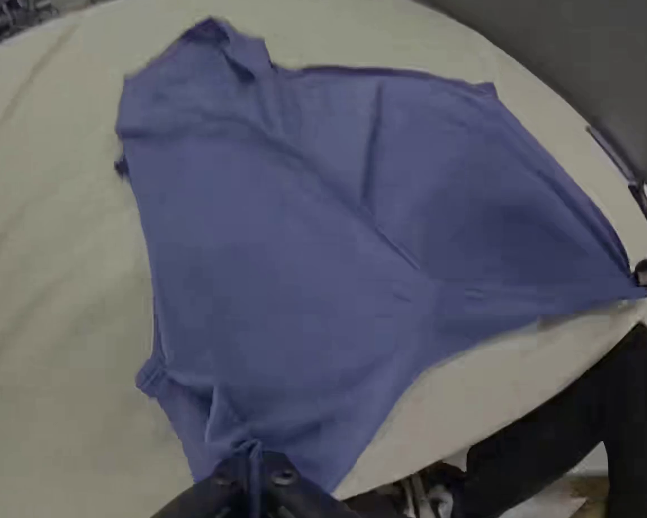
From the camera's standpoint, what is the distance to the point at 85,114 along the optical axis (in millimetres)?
296

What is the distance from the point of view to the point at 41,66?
0.392 m

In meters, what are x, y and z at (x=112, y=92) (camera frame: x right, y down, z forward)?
(-0.256, -0.235, 0.326)

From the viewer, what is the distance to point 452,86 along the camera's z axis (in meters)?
0.451

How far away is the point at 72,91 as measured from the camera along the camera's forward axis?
12.91 inches

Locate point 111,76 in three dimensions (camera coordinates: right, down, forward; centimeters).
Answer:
(-28.2, -28.4, 35.3)

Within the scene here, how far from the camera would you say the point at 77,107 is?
0.304 meters

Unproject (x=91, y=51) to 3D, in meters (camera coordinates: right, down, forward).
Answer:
(-0.394, -0.422, 0.418)

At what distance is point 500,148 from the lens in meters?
0.379

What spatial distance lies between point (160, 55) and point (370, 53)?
1.098 feet

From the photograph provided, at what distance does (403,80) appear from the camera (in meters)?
0.426

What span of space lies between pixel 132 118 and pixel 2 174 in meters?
0.168

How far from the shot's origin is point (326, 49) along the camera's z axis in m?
0.463

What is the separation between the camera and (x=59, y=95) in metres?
0.322
